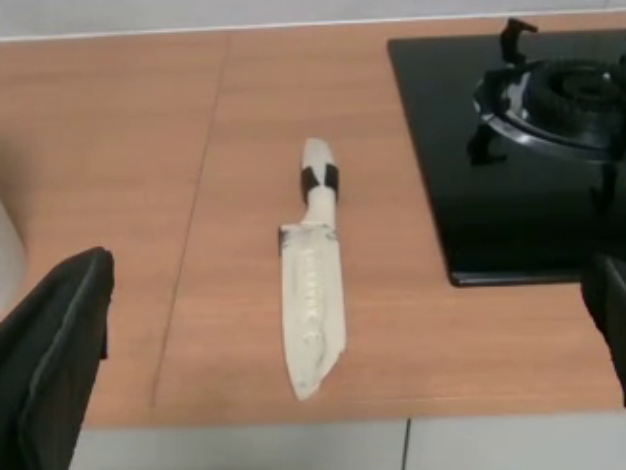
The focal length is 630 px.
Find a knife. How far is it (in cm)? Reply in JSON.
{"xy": [313, 287], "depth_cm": 40.9}
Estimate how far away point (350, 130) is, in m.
0.563
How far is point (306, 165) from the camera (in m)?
0.503
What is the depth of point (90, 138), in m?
0.566
